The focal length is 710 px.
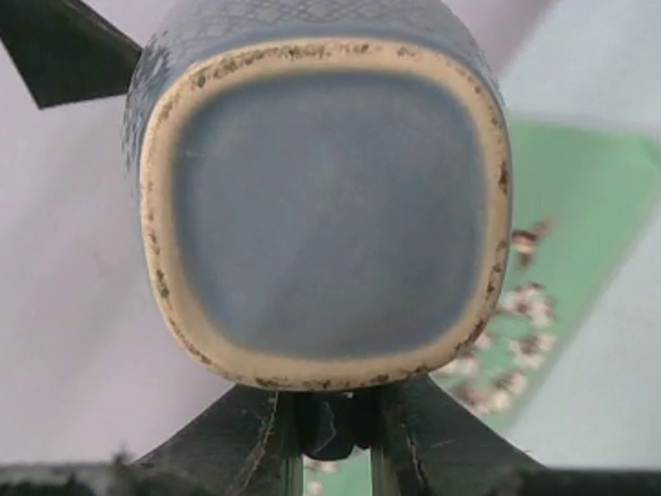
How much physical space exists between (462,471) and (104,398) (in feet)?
2.438

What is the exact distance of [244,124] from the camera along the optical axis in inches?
3.32

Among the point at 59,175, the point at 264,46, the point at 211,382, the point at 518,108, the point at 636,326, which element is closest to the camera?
the point at 264,46

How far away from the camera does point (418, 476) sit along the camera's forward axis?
73mm

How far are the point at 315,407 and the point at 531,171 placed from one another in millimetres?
587

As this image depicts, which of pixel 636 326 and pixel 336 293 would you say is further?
pixel 636 326

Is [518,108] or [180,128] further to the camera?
[518,108]

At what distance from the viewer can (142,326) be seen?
2.477 feet

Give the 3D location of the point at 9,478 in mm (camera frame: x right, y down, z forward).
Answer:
(-16, 11, 34)

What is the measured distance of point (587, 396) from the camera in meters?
0.492

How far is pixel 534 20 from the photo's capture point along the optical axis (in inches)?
34.64

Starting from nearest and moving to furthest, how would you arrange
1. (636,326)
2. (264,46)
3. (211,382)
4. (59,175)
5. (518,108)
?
1. (264,46)
2. (636,326)
3. (59,175)
4. (518,108)
5. (211,382)

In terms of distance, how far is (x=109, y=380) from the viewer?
754mm

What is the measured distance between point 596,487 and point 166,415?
806mm

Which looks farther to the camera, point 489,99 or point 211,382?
point 211,382

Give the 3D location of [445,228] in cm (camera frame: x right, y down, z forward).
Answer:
(1.5, -0.3, 9.0)

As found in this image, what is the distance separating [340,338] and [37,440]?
73.5 cm

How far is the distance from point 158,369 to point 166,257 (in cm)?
71.9

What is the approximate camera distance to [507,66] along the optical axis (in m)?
0.799

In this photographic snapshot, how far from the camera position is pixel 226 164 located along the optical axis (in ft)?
0.282

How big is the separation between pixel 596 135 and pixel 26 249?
1.767ft

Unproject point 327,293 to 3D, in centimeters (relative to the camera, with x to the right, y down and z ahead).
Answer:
(0.0, 0.6, 9.1)

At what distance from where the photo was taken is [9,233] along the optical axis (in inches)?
26.48
